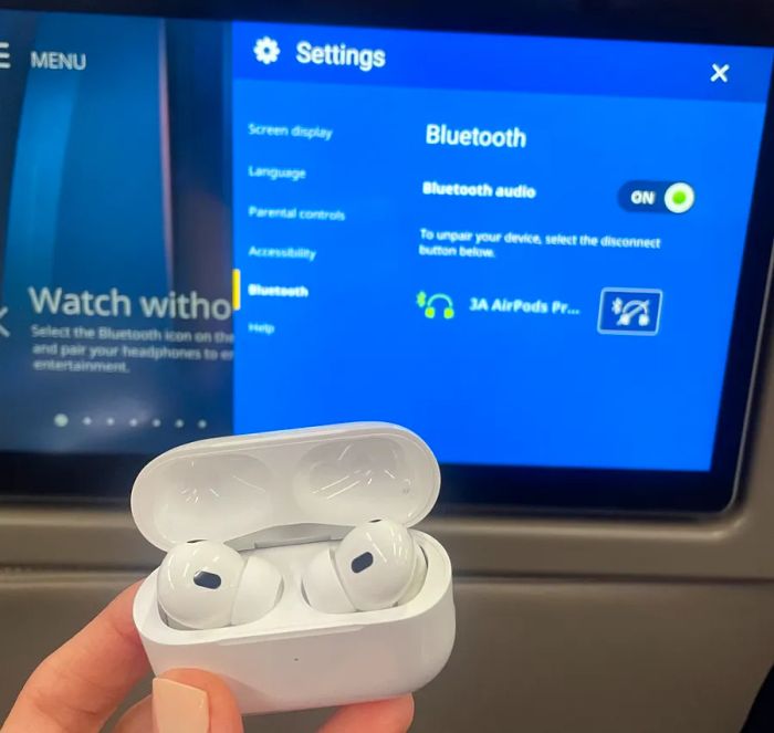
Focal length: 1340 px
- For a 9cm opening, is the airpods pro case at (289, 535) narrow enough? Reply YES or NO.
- YES
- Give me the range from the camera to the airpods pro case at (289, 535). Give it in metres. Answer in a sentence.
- The airpods pro case at (289, 535) appears at a camera distance of 0.270m.
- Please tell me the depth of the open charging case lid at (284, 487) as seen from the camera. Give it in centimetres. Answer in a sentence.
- The open charging case lid at (284, 487) lies at roughly 26.4cm from the camera.
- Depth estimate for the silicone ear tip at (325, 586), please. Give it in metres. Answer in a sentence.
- Seen from the camera, the silicone ear tip at (325, 586) lies at a depth of 0.249m.
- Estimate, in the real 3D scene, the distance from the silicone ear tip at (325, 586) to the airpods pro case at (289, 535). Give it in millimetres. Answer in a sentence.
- Going straight from the silicone ear tip at (325, 586) to the airpods pro case at (289, 535) covers 24mm.
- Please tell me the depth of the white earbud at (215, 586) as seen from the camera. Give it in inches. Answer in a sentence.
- Along the camera's viewing axis, the white earbud at (215, 586) is 9.7in out.
